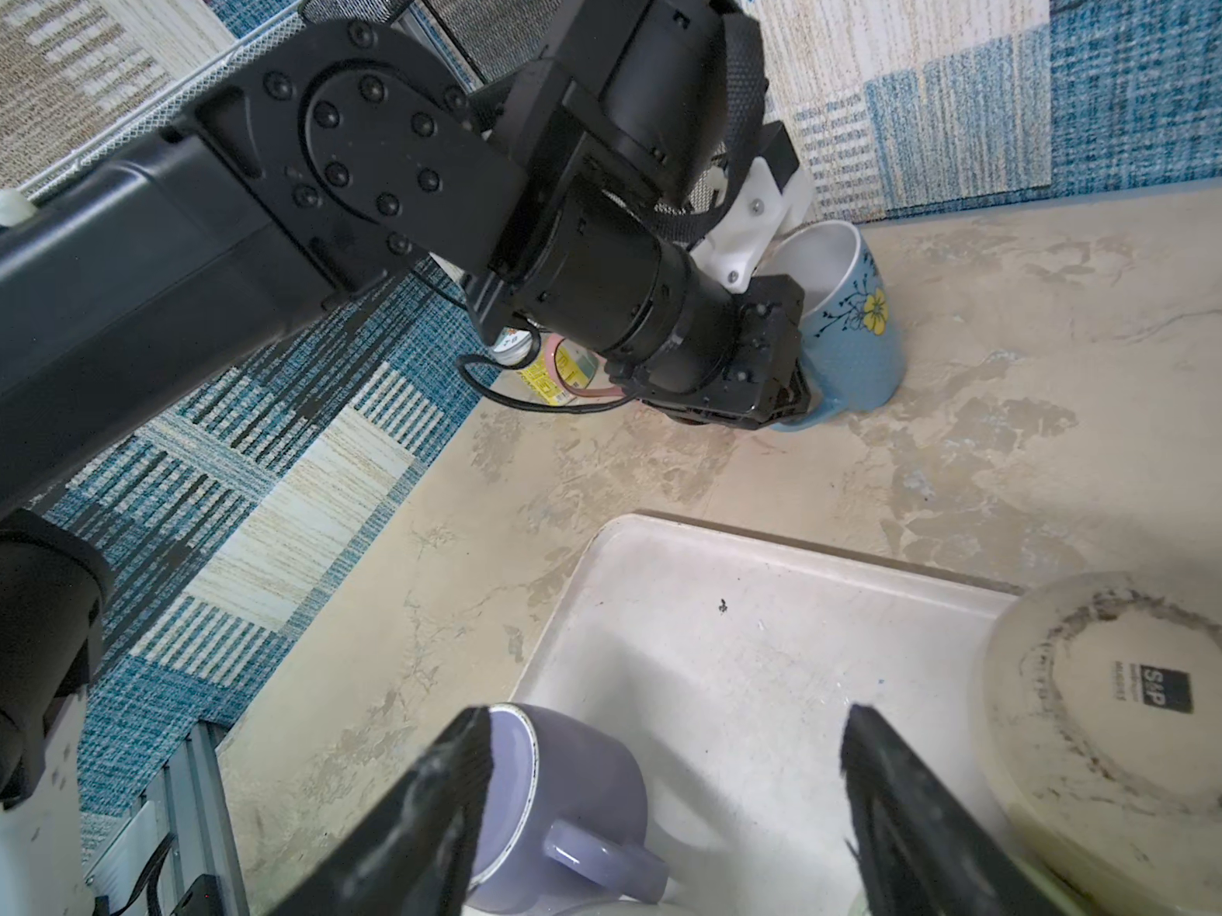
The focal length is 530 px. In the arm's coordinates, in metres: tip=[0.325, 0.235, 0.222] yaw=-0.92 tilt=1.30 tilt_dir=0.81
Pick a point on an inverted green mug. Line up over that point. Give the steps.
Inverted green mug: at (1140, 709)
Going straight down, the gripper lands at: (903, 890)
Error right in the picture ≈ 0.093 m
Error up in the picture ≈ 0.023 m
Picture right, in the arm's axes = (cos(yaw), sin(yaw)) = (cos(-0.92), sin(-0.92)) = (0.606, -0.796)
Picture up, in the arm's axes = (-sin(yaw), cos(yaw)) = (0.796, 0.606)
Move = error right * picture right + error up * picture up = 0.093 * (0.606, -0.796) + 0.023 * (0.796, 0.606) = (0.075, -0.060) m
New position = tip + move = (0.325, 0.235) + (0.075, -0.060) = (0.400, 0.175) m
Length of the move = sqrt(0.075^2 + (-0.060)^2) = 0.096 m
Lined up already (within 0.02 m)? 0.096 >= 0.02, so no
